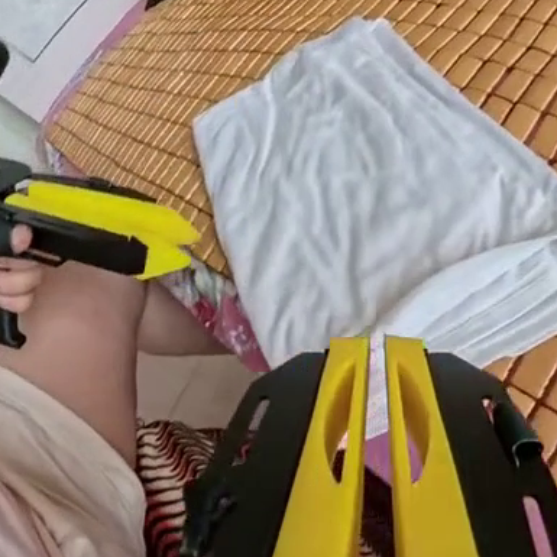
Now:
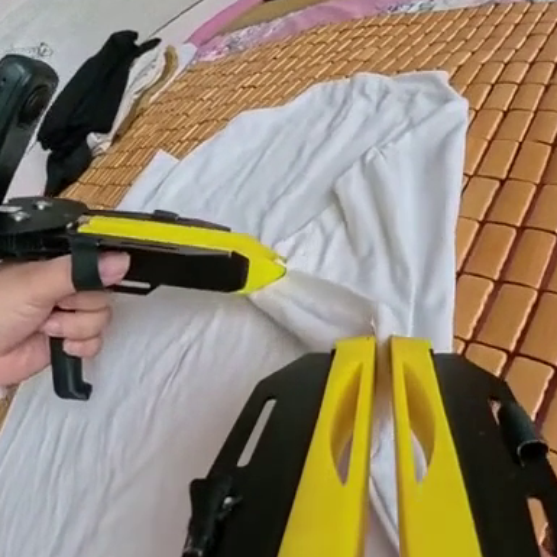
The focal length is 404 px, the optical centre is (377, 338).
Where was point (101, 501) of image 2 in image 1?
[419, 149]
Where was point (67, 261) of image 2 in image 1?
moved
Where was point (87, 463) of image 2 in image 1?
[386, 129]
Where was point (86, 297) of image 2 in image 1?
moved
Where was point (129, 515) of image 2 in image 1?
[462, 152]
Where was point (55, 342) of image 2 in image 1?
moved
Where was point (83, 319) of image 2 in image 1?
moved
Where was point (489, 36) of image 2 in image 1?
out of view
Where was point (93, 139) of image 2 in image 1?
out of view
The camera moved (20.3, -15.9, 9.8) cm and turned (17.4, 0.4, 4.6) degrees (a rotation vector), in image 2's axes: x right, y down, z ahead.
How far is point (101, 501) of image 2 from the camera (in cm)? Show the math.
Same point in image 1: (419, 149)
Lens distortion: too large to triangulate
Depth ≈ 21.8 cm
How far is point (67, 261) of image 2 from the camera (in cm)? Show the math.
Same point in image 1: it moved, so can't triangulate
Depth ≈ 16.5 cm
